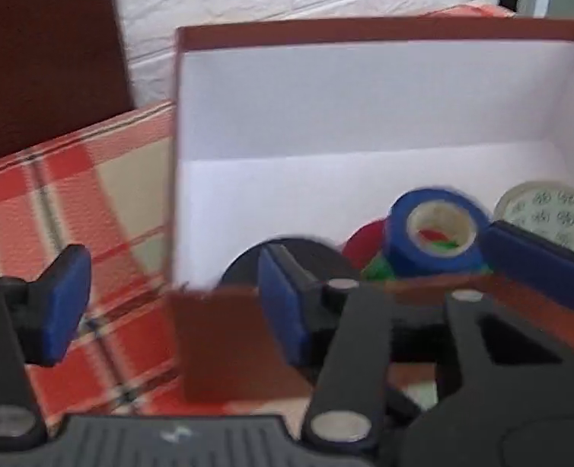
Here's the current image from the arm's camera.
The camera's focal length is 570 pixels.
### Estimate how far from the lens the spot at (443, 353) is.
9.2 centimetres

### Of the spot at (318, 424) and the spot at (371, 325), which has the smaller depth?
the spot at (318, 424)

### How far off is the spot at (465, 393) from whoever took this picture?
7.3 centimetres

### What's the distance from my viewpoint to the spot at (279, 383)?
25.5 centimetres

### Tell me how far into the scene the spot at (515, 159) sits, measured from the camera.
38.8 centimetres

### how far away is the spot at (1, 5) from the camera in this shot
32.3 centimetres

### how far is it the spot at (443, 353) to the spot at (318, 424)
3.3 centimetres

